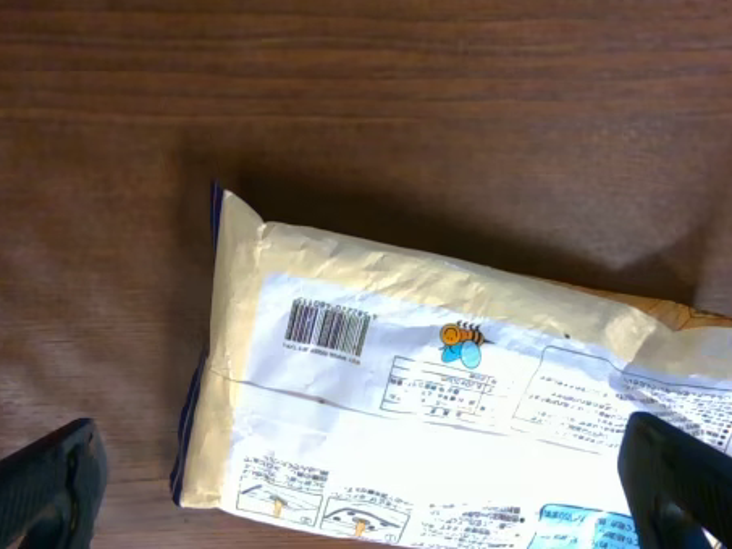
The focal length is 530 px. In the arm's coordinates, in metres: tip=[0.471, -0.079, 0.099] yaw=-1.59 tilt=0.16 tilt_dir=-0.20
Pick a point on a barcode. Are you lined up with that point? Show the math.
Barcode: at (327, 325)
Where the gripper would land: (358, 301)
Gap right in the picture ≈ -0.010 m
Gap up in the picture ≈ -0.008 m
Picture right, in the arm's axes = (cos(yaw), sin(yaw)) = (cos(-1.59), sin(-1.59)) = (-0.019, -1.000)
Picture up, in the arm's axes = (-sin(yaw), cos(yaw)) = (1.000, -0.019)
Move = gap right · picture right + gap up · picture up = -0.010 · (-0.019, -1.000) + (-0.008) · (1.000, -0.019) = (-0.008, 0.010) m
Goal = tip + move = (0.471, -0.079) + (-0.008, 0.010) = (0.463, -0.069) m
Length of the move = √((-0.008)² + 0.010²) = 0.013 m
Lined up (within 0.02 m)? 0.013 < 0.02, so yes
